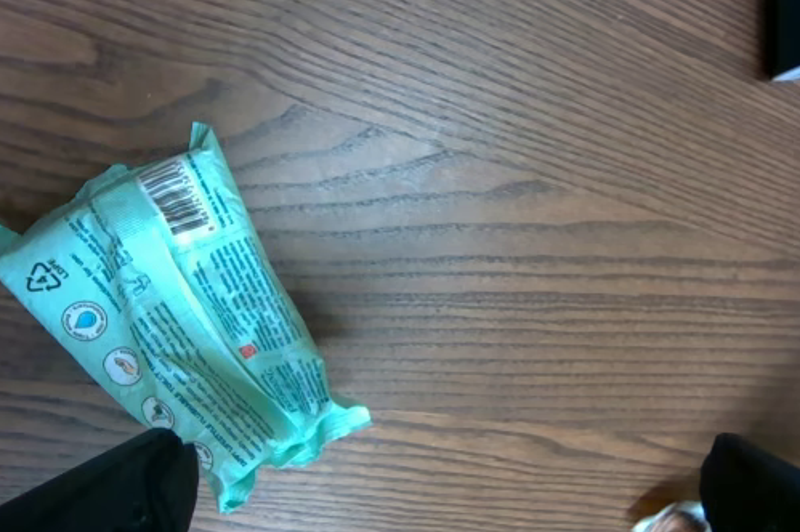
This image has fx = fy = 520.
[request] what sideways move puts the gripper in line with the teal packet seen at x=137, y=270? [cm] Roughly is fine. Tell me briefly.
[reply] 9 cm to the left, approximately.
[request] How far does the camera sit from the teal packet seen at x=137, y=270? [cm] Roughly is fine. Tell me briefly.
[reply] 16 cm or so.
